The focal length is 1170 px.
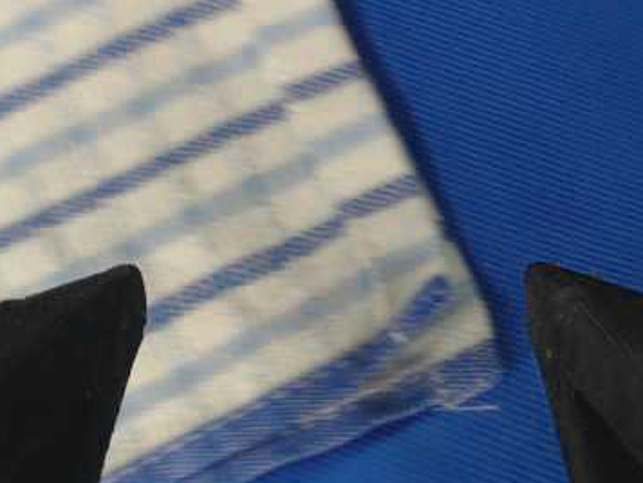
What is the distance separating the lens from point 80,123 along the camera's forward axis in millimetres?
235

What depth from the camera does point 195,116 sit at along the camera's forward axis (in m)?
0.235

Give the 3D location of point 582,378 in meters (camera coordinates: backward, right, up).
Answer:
(-0.133, 0.030, -0.016)

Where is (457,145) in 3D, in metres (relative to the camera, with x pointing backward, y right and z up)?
(-0.234, 0.027, 0.019)

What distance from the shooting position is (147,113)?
235 millimetres

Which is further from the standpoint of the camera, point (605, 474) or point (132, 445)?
point (132, 445)

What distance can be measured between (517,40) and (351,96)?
0.037 m

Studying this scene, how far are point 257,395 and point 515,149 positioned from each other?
0.233 ft

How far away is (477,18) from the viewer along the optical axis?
243mm

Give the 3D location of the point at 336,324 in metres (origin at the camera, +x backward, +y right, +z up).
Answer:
(-0.220, 0.003, -0.016)

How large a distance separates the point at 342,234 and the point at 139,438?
0.054 m

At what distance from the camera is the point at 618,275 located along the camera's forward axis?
225mm

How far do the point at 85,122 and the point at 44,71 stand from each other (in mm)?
14

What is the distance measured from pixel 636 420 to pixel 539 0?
5.88 inches

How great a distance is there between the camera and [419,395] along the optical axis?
21.5 cm

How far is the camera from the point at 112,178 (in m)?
0.232

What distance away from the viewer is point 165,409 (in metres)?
0.216

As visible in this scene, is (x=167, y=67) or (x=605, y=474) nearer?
(x=605, y=474)

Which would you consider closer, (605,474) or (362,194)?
(605,474)

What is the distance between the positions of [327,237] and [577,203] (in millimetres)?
50

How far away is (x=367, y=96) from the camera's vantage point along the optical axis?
235 mm
